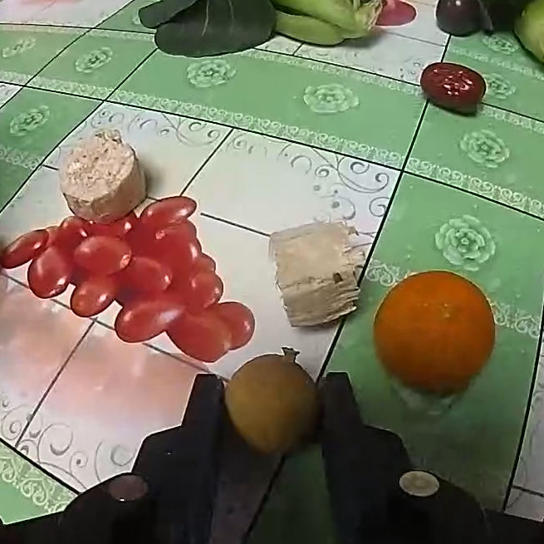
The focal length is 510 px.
Input: Which is shorter in length in real life, the small brown round fruit at 270,393 or the orange at 436,322?
Output: small brown round fruit
Input: To end up at the small brown round fruit at 270,393, should the orange at 436,322 be nudged left or right?
Output: left
